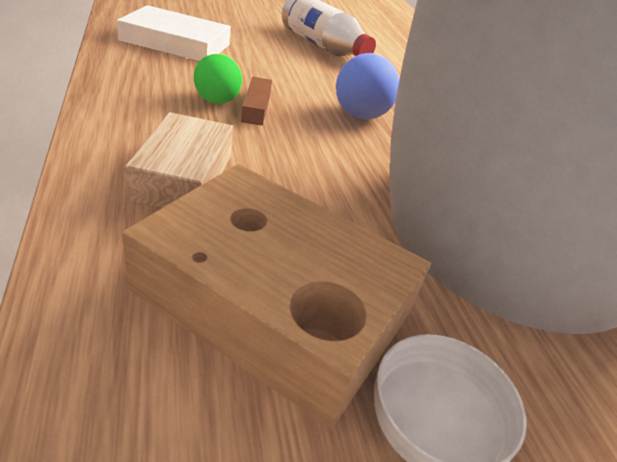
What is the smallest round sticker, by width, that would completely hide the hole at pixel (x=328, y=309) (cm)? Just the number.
4.0
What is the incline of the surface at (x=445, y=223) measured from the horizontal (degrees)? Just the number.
78
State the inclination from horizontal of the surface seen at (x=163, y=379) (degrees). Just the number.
0
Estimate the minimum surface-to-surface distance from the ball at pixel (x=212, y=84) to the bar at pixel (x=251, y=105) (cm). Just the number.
0.7
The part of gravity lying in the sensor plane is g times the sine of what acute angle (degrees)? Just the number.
51
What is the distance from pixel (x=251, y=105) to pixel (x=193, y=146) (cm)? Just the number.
11.9
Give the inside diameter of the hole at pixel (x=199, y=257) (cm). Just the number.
0.8
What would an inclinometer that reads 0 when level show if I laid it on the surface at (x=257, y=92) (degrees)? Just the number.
0
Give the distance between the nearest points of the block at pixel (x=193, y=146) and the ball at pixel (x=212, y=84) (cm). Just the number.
7.5
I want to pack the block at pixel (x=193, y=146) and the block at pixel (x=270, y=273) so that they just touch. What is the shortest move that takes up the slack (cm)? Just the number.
1.6
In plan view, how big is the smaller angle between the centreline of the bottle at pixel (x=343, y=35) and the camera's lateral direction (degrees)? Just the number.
50
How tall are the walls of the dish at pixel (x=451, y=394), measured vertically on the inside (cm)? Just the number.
1.9
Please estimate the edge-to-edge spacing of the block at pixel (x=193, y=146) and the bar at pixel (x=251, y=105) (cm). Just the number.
6.5
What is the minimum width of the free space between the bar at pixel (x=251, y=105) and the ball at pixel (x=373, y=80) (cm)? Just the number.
6.8
